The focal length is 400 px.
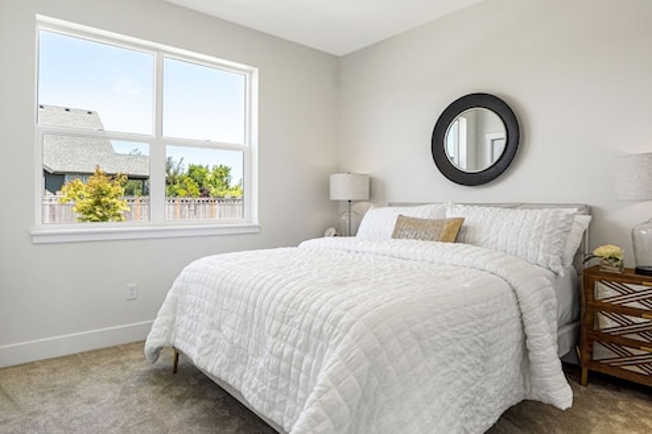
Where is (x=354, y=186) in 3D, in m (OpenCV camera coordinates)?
(0.27, -0.30, 3.86)

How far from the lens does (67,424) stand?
184cm

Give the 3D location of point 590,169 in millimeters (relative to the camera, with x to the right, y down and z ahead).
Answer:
(1737, -319, 2737)

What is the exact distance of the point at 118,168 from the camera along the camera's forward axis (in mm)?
2968

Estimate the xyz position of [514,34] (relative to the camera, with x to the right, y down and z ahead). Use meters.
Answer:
(1.40, -1.37, 3.03)

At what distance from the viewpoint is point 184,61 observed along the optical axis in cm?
333

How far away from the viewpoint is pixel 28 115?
2.49 meters

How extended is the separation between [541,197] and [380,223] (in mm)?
1150

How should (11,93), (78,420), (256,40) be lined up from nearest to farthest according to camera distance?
1. (78,420)
2. (11,93)
3. (256,40)

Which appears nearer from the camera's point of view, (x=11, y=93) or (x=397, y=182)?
(x=11, y=93)

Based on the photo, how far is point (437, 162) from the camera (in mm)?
3482

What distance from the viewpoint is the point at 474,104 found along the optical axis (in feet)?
10.6

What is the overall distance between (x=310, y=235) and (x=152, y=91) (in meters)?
2.02

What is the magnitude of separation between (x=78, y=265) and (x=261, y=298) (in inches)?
70.4

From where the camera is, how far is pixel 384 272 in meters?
1.96

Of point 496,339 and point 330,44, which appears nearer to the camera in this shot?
point 496,339

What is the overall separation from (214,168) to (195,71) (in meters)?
0.86

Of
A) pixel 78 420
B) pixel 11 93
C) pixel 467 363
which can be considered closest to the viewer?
pixel 467 363

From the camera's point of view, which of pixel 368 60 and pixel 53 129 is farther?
pixel 368 60

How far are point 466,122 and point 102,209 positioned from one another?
2937mm

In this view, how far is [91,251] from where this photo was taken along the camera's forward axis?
2780 mm

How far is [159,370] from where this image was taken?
2.46 m

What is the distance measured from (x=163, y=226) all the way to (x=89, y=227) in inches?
20.9
